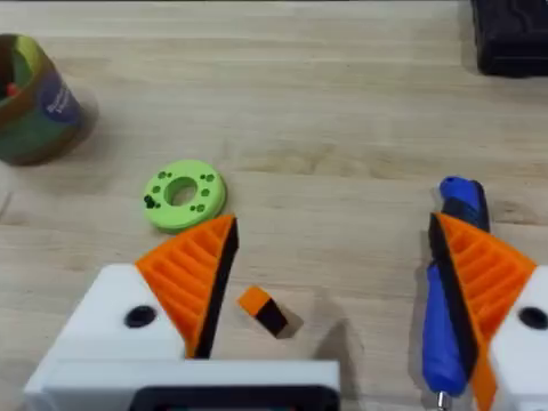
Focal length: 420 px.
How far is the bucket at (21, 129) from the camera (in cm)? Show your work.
Real size ≈ 14.8 cm
Edge pixels: (19, 35), (19, 163)
Size in pixels = 163 - 35 = 128 px
Depth = focal length * real size / size in pixels = 420 * 14.8 / 128 = 48.6 cm
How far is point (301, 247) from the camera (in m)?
0.437
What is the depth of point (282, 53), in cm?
58.4
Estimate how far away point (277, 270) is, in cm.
42.6
